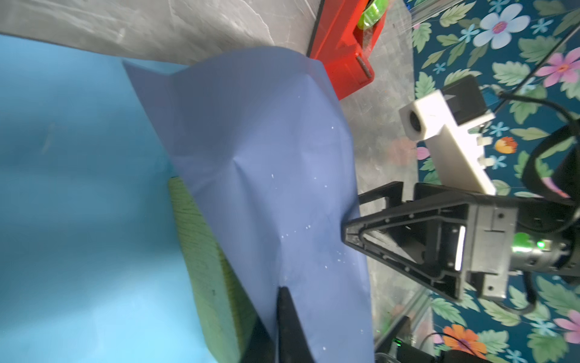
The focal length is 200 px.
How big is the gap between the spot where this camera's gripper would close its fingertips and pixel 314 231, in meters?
0.058

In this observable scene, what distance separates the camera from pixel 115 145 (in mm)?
127

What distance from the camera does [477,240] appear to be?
12.6cm

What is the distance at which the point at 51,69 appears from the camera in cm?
11.1

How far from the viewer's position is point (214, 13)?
0.176m

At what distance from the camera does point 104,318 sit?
0.396 feet

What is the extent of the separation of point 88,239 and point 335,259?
16.1 cm

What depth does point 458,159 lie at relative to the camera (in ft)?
0.532

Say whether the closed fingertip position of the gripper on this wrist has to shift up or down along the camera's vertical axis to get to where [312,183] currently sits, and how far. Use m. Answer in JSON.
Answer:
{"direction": "up", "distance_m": 0.050}

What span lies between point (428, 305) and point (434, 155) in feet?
1.955

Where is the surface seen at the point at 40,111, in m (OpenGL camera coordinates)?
(-0.126, 0.036, -0.107)

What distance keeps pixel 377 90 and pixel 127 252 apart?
455mm

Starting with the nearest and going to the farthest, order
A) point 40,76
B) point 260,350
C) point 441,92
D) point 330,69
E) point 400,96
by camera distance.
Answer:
point 260,350, point 40,76, point 441,92, point 330,69, point 400,96

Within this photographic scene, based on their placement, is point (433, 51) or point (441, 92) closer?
point (441, 92)

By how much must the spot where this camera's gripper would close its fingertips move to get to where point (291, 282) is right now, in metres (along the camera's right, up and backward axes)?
(0.009, -0.007, -0.033)

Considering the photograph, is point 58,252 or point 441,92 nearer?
point 58,252

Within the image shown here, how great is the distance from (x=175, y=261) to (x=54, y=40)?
141mm

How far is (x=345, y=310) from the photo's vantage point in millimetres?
162

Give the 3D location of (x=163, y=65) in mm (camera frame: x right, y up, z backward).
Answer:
(-84, 80, -147)

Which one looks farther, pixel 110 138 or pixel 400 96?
pixel 400 96

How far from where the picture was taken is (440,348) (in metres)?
0.591

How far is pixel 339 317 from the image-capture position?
0.156 m

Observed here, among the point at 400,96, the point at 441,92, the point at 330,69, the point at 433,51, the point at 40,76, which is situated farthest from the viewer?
the point at 433,51

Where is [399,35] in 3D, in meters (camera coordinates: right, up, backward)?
(0.307, 0.347, -0.511)

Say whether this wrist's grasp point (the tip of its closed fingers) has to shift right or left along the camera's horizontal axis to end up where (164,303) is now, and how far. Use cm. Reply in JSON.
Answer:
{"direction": "left", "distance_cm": 7.9}

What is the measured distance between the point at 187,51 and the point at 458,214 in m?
0.221

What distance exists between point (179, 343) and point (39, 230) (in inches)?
4.31
